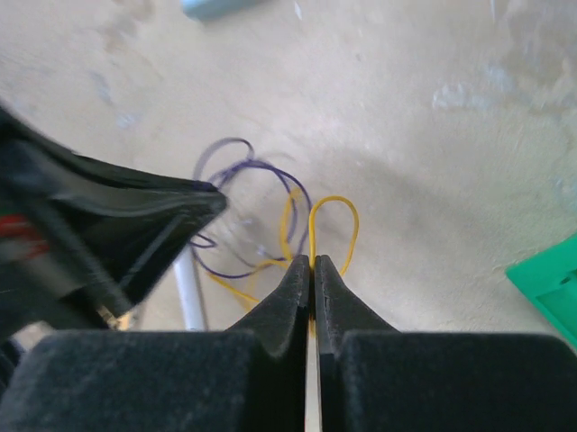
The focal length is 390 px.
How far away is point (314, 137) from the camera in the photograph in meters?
0.25

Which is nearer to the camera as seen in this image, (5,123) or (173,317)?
(5,123)

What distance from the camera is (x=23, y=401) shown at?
3.2 cm

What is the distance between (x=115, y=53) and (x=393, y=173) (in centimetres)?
24.4

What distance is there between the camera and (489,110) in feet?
0.66

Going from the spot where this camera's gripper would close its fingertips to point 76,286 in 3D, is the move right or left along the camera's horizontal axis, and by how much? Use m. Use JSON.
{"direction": "left", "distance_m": 0.089}

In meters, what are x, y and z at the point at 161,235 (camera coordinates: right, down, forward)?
(-0.064, 0.010, 0.204)

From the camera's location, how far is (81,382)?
1.27 inches

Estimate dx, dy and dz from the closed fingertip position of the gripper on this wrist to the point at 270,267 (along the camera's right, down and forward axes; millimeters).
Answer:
(-21, 17, 116)

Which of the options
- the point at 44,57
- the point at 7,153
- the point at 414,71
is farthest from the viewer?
the point at 44,57

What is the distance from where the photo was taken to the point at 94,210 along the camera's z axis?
0.494 feet

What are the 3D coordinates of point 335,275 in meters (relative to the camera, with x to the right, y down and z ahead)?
(0.014, 0.018, 0.117)

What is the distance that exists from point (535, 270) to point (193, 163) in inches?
8.92

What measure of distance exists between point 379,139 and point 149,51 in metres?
0.19

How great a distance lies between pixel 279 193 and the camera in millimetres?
259

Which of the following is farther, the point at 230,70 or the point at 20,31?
the point at 20,31

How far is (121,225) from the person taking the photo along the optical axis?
178 millimetres

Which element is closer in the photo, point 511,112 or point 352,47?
point 511,112

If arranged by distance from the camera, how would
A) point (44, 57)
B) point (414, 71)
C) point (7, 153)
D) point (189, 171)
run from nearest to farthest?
point (7, 153), point (414, 71), point (189, 171), point (44, 57)

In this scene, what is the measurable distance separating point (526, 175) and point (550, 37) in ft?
0.23

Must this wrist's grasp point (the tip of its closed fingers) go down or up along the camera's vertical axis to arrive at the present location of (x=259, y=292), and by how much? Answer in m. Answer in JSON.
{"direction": "down", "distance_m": 0.034}

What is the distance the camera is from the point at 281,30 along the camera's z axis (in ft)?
0.83

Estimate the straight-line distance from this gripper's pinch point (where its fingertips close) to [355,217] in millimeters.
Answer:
94

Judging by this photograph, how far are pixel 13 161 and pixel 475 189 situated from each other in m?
0.20

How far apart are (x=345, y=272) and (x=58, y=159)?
16.0cm

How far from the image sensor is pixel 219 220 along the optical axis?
28.2 centimetres

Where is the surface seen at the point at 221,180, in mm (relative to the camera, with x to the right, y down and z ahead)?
(-47, -25, 280)
